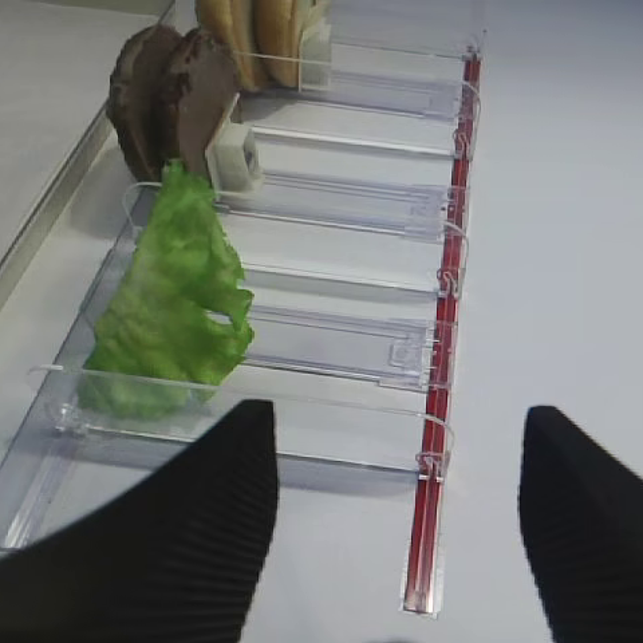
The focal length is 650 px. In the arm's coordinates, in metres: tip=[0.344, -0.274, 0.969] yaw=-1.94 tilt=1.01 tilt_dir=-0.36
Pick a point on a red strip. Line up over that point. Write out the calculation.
Red strip: at (429, 489)
Where the gripper would land: (405, 620)
Gap right in the image ≈ 0.010 m
Gap up in the image ≈ 0.053 m
Image right, in the arm's axes = (cos(yaw), sin(yaw)) = (cos(-1.94), sin(-1.94)) = (-0.361, -0.933)
Image up, in the arm's axes = (-sin(yaw), cos(yaw)) = (0.933, -0.361)
Move = gap right · image right + gap up · image up = 0.010 · (-0.361, -0.933) + 0.053 · (0.933, -0.361) = (0.046, -0.028) m
New position = tip + move = (0.344, -0.274) + (0.046, -0.028) = (0.390, -0.302) m
Length of the move = √(0.046² + (-0.028)²) = 0.054 m
Lined up before moving (within 0.02 m)? 0.054 ≥ 0.02, so no
